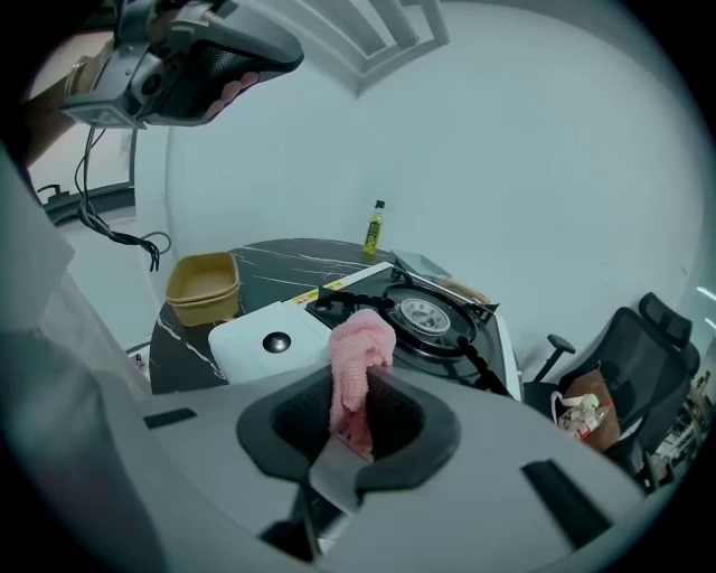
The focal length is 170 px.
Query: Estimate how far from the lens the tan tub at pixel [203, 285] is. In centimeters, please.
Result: 26.2 cm
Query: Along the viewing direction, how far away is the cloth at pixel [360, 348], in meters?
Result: 0.095 m
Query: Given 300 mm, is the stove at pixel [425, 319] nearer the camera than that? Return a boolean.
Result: true
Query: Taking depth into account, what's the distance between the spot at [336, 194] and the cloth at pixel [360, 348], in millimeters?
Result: 1138 mm
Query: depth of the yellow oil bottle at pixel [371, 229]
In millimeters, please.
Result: 643 mm
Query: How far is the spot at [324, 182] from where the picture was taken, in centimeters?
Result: 93.7 cm
